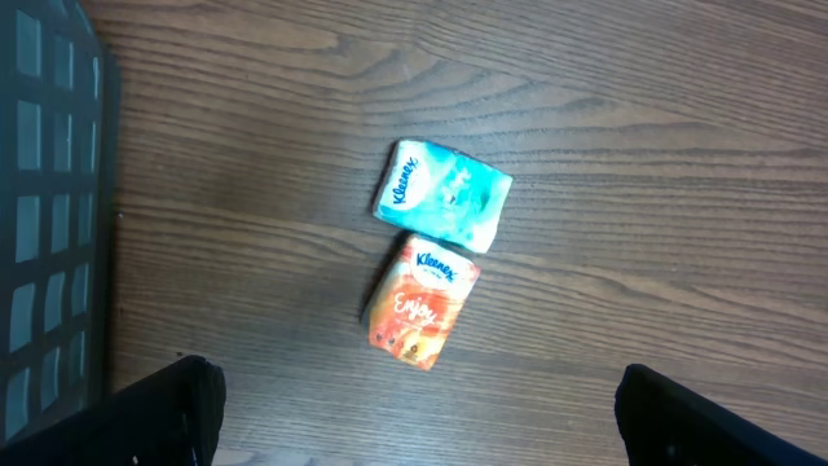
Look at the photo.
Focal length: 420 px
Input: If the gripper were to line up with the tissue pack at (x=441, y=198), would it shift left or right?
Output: Right
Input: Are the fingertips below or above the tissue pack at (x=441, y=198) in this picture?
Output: Below
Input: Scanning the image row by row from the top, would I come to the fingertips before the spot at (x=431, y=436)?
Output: Yes
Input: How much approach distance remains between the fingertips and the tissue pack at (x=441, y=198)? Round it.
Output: Approx. 17 cm
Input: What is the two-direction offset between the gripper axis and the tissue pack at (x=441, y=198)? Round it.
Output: Right by 2 cm and down by 2 cm
